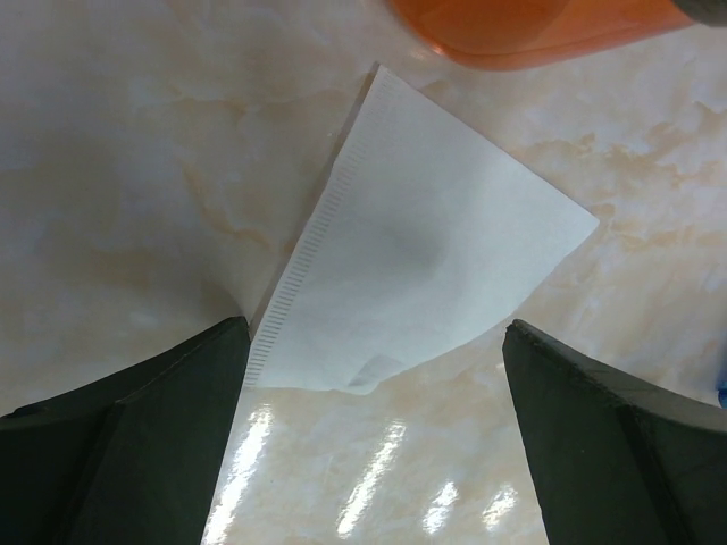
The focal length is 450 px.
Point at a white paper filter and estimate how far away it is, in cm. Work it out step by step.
Position in the image: (433, 233)
Opposite edges: (317, 390), (491, 143)
Apparent span = √((491 - 317)² + (390 - 143)²) = 302 px
Actual span ≈ 11.4 cm
Depth = focal length · actual span / apparent span = 450 · 11.4 / 302 = 17.0 cm
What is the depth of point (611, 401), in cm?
8.1
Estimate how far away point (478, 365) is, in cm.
20.5
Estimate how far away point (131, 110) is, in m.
0.11
